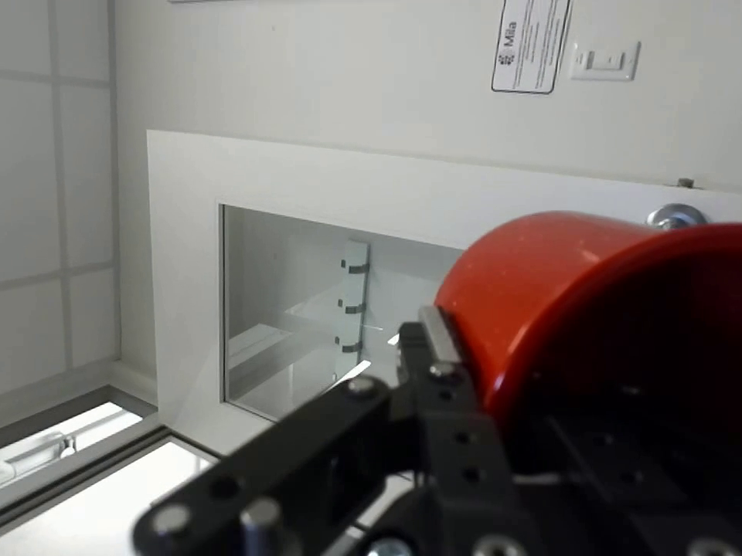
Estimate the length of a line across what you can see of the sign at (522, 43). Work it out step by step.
Physical size ≈ 15.3 cm
Edge pixels: (497, 40), (564, 50)
Size in the image = √((564 − 497)² + (50 − 40)²) = 68 px
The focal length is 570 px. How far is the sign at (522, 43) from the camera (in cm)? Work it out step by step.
Depth = focal length × physical size / size in the image = 570 × 15.3 / 68 = 128.2 cm
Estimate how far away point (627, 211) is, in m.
1.071
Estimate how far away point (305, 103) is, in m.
1.665
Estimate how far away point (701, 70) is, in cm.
113.5
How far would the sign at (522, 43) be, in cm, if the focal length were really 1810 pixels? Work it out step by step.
Depth = focal length × physical size / size in the image = 1810 × 15.3 / 68 = 407.2 cm
